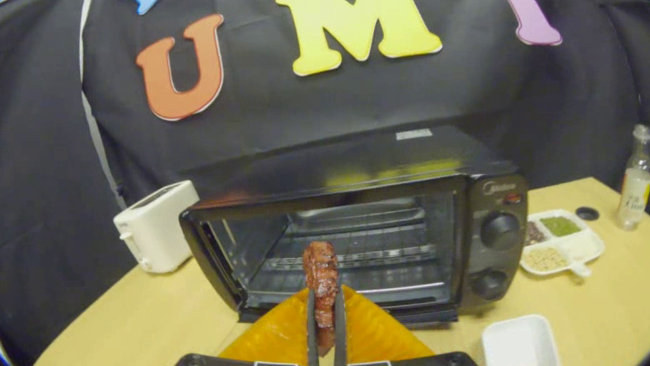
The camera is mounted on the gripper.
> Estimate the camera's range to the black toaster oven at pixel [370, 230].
40.7 centimeters.
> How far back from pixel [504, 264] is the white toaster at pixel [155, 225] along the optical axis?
25.0 centimeters.
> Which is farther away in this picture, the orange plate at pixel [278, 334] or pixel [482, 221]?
Pixel [482, 221].
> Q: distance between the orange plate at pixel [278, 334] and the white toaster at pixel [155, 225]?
47.8 centimeters.
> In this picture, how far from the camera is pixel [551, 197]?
39.1 centimeters.
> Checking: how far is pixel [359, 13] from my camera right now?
49.1 centimeters.
